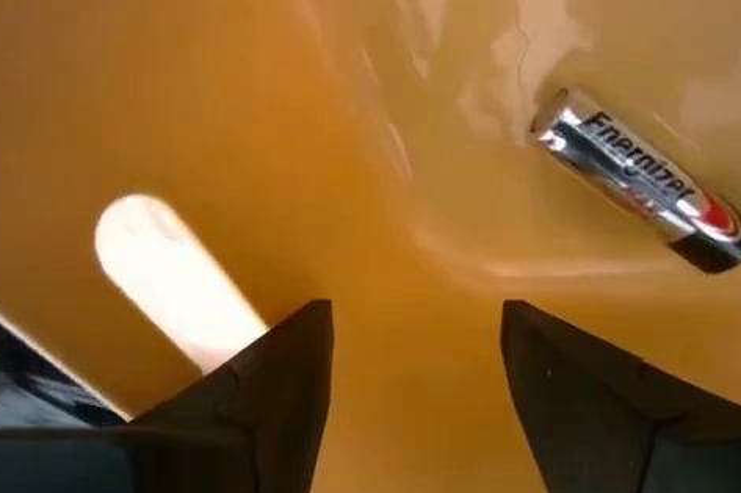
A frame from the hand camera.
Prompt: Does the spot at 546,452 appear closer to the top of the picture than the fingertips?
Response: no

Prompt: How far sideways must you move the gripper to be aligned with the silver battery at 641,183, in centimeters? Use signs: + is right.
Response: 4.5

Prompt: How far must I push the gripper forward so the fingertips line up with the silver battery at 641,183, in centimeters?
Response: 0.9

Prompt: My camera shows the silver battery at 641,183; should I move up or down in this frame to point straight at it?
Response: up

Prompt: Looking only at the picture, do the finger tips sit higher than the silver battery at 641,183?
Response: no

